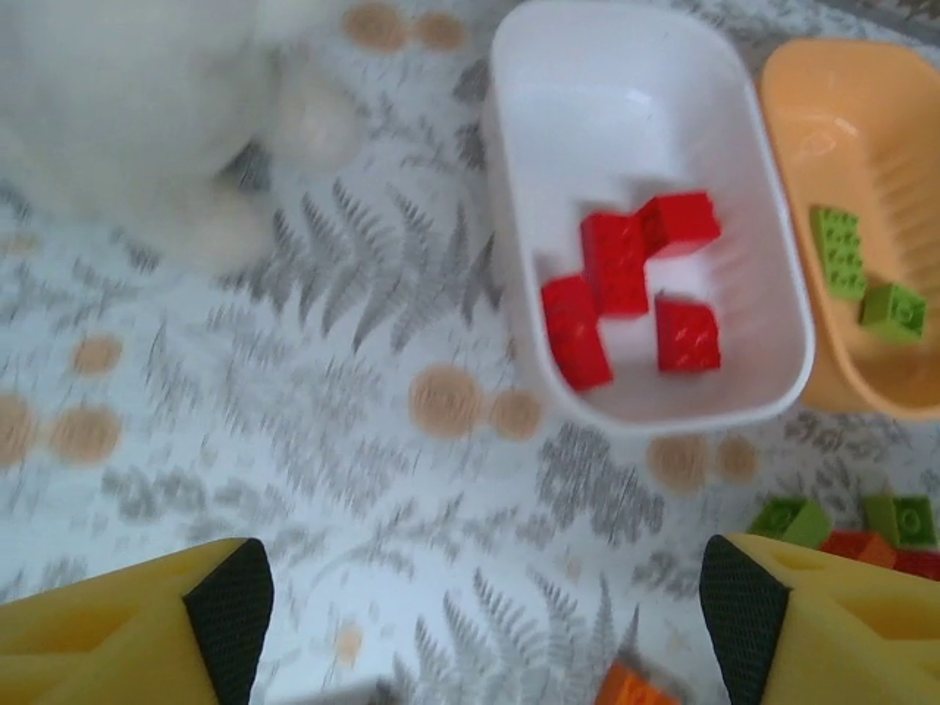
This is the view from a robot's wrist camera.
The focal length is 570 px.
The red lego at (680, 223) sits 34.0cm from the camera.
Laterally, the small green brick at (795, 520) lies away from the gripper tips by 18.0cm right.
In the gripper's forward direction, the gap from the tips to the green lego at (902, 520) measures 20.3cm.
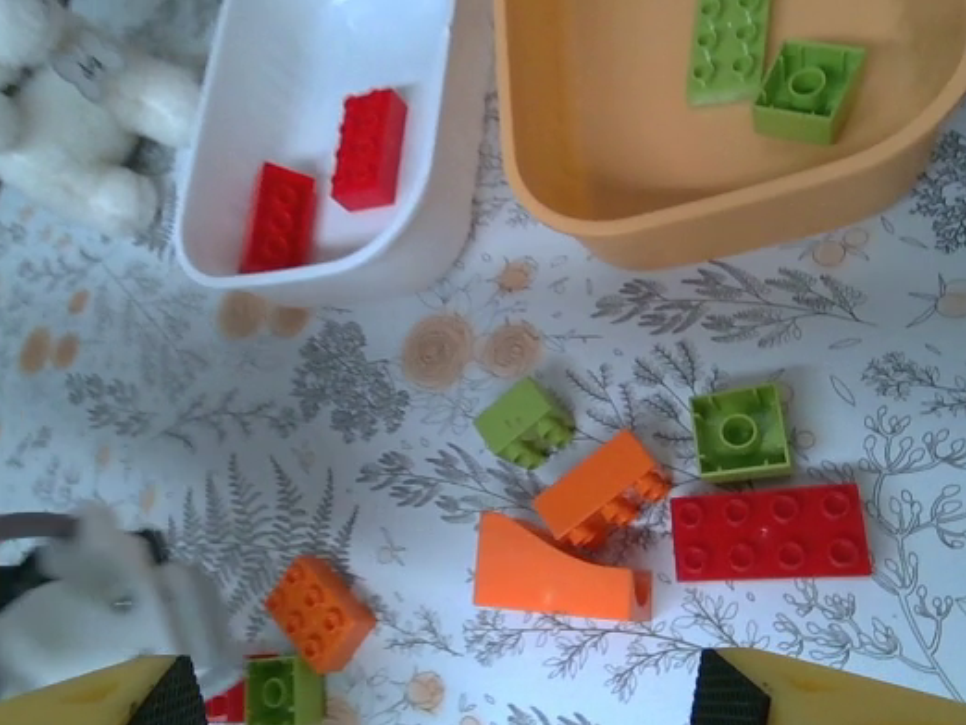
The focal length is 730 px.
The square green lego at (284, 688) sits 33.6cm from the camera.
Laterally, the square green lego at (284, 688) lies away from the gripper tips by 7.3cm left.
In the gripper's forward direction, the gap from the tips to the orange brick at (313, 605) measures 19.8cm.
